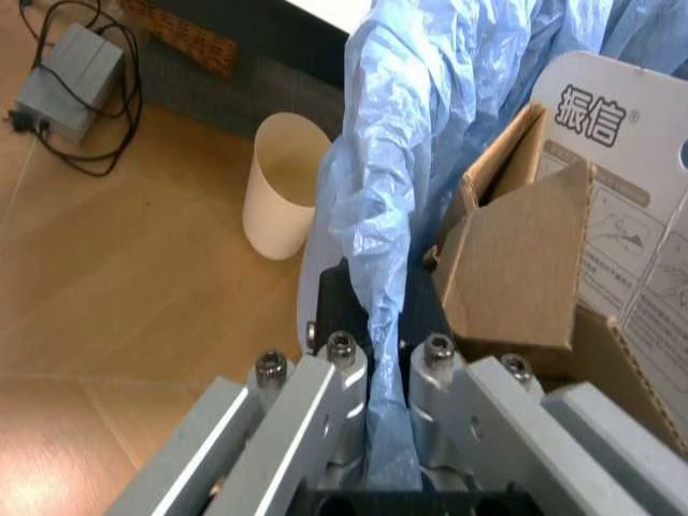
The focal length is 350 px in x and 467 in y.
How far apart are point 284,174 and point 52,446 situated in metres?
0.69

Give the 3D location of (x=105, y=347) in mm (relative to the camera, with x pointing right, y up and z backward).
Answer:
(-510, -142, -747)

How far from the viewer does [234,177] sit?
40.75 inches

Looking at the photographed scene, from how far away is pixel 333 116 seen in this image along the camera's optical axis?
1.07 metres

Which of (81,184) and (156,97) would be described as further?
(156,97)

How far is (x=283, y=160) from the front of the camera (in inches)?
38.92

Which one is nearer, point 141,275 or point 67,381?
point 67,381

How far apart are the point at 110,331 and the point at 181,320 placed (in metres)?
0.14

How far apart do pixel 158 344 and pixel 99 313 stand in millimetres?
133

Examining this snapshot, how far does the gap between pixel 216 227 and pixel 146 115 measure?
0.32m

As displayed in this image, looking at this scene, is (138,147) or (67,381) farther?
(138,147)

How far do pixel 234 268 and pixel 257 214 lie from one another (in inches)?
5.57

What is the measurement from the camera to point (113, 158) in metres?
0.89

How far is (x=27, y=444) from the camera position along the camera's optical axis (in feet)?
2.10

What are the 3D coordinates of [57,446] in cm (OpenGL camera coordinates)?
(-54.1, -26.6, -65.7)

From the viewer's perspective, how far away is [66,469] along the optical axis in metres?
0.65

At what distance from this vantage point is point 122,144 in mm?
916

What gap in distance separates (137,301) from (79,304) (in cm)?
11.0

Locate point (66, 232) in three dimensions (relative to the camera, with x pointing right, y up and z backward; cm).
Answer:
(-62.9, 4.6, -78.8)

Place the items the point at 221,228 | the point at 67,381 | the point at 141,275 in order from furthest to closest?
the point at 221,228, the point at 141,275, the point at 67,381

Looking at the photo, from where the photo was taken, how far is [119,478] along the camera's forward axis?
2.207 ft

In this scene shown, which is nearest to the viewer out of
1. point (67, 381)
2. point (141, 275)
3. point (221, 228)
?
point (67, 381)

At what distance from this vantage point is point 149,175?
0.92m
